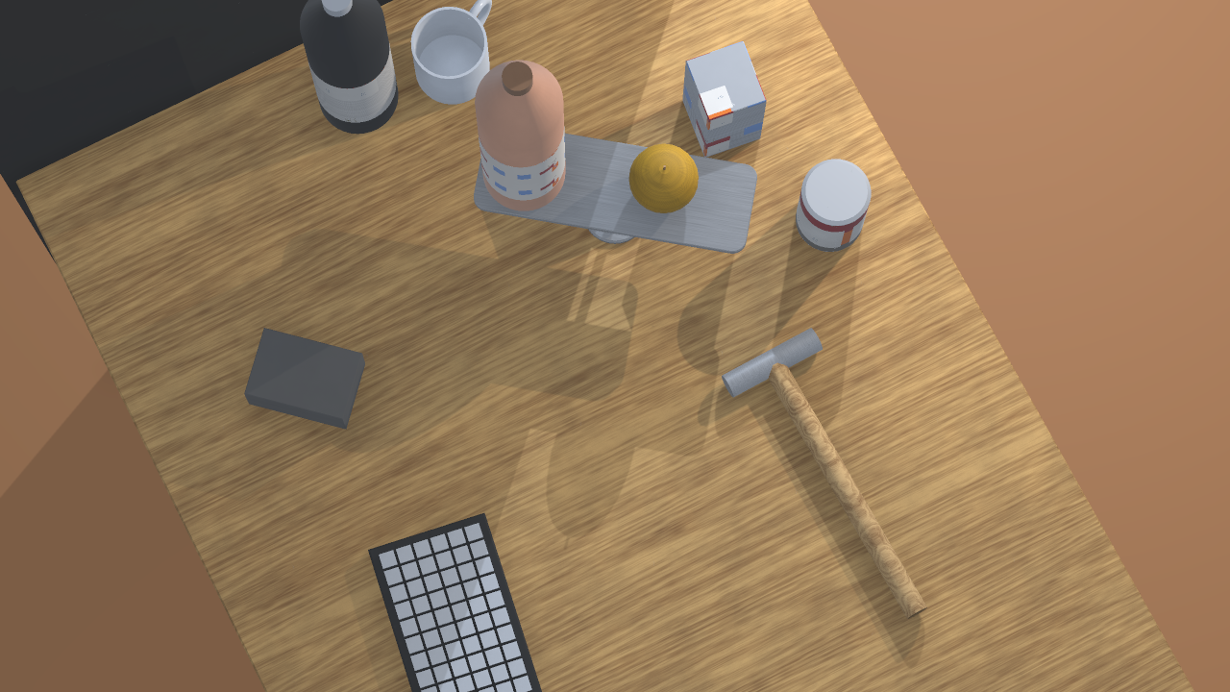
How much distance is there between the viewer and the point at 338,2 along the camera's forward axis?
319.1 centimetres

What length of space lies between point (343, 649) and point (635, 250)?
0.536m

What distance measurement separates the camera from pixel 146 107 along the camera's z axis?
136.01 inches

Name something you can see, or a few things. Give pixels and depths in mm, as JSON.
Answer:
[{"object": "box", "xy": [724, 99], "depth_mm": 3355}, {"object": "hammer", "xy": [826, 456], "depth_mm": 3372}]

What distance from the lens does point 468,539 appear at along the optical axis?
3356 mm

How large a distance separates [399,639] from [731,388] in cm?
44.4

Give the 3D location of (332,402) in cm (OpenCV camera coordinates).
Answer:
(-29.9, 6.0, 335.8)

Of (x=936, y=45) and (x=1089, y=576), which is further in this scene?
(x=936, y=45)

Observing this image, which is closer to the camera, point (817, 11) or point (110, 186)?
point (110, 186)

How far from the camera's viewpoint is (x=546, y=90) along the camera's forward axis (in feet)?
10.205

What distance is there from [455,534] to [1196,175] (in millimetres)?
1486

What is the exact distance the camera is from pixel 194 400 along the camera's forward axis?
340.9cm

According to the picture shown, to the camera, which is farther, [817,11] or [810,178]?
[817,11]

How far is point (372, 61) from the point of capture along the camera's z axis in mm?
3284

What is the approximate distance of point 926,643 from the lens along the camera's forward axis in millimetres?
3350

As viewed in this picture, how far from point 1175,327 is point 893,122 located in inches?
18.94

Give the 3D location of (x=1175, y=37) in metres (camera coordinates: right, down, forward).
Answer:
(0.787, -0.433, 4.439)

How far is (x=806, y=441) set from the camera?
338.3cm
